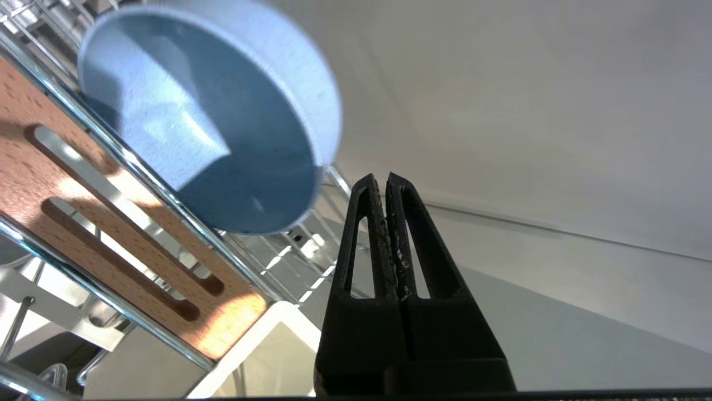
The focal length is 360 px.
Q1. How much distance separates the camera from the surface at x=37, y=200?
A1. I'd say 14.4 cm.

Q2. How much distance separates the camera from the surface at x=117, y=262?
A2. I'd say 16.3 cm.

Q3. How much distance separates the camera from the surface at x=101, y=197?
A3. I'd say 15.7 cm.

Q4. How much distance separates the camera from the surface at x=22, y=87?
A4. I'd say 13.7 cm.

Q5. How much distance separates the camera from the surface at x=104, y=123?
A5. I'd say 15.4 cm.

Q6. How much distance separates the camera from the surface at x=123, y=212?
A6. I'd say 16.2 cm.

